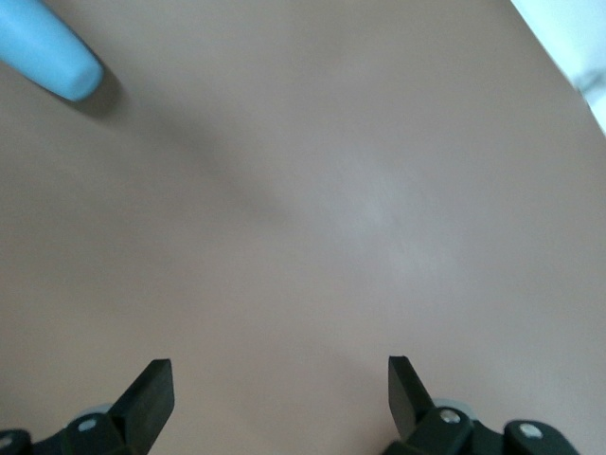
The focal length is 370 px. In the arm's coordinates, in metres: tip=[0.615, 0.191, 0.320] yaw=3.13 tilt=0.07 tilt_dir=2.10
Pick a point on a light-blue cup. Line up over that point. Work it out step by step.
Light-blue cup: at (39, 45)
Where the gripper would land: (285, 230)
Offset right in the image: about -0.248 m
Offset up in the image: about 0.209 m
Image right, in the arm's axes = (cos(yaw), sin(yaw)) = (cos(3.13), sin(3.13)) = (-1.000, 0.012)
Image up, in the arm's axes = (-sin(yaw), cos(yaw)) = (-0.012, -1.000)
Move = offset right * image right + offset up * image up = -0.248 * (-1.000, 0.012) + 0.209 * (-0.012, -1.000) = (0.245, -0.212) m
Goal = tip + move = (0.615, 0.191) + (0.245, -0.212) = (0.860, -0.021) m
Length of the move = sqrt(0.245^2 + (-0.212)^2) = 0.324 m
Lined up before the move (within 0.02 m)? 0.324 >= 0.02, so no
